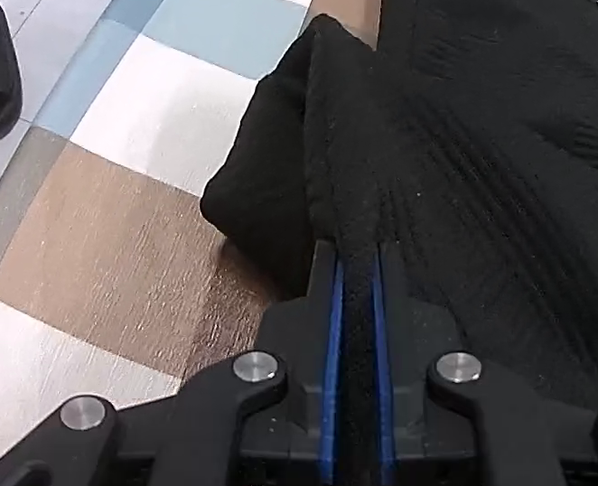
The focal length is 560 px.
<question>how far is pixel (571,77) from pixel (48,361) in real life
A rough figure will do. Tell me briefly.</question>
<answer>roughly 0.33 m</answer>
<question>Pixel (571,77) is how far from the camera? A rough figure will do. Tell me briefly.</question>
<answer>0.32 m from the camera.</answer>
<question>Where along the depth axis is pixel (428,349), counting from the camera? A rough figure will do. Tell me briefly.</question>
<answer>0.09 m, roughly.</answer>
<question>How much distance separates the camera from pixel (46,108)? A rough figure will do. Tell me briefly.</question>
<answer>Approximately 0.21 m.</answer>
<question>How far is pixel (550,126) from where the picture was taken? A rough figure will do. Tell me briefly.</question>
<answer>0.28 m from the camera.</answer>
<question>quick check: pixel (77,209) or pixel (48,361) closer to cam? Tell me briefly.</question>
<answer>It looks like pixel (48,361) is nearer.</answer>
<question>Say whether pixel (183,322) is located less than 0.09 m from the camera that shot this. Yes or no?</question>
<answer>No</answer>
<question>Estimate, in the real 3D scene, the distance from pixel (428,349) to pixel (183,322). A rough figure will do. Tell me briefly.</question>
<answer>It comes to 0.12 m.</answer>
